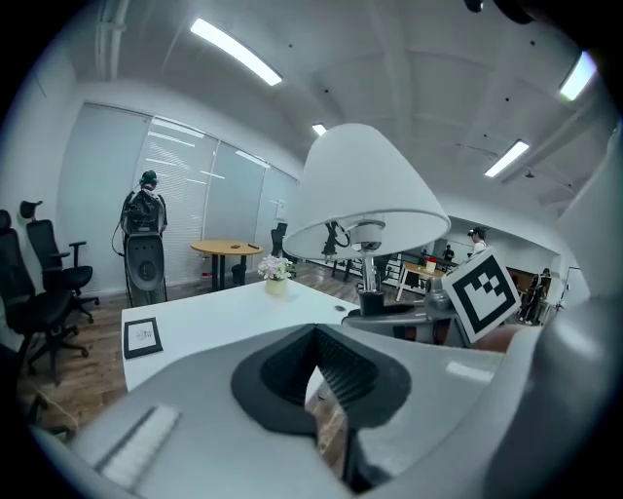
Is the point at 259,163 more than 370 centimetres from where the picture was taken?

No

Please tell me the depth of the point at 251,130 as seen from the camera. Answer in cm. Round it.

214 centimetres.

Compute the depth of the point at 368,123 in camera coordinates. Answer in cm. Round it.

It's about 242 centimetres away.

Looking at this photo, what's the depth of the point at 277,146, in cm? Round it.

About 274 centimetres from the camera.

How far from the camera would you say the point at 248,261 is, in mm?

2792 millimetres from the camera.

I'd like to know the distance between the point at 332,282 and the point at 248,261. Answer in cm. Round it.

Looks like 182 centimetres.

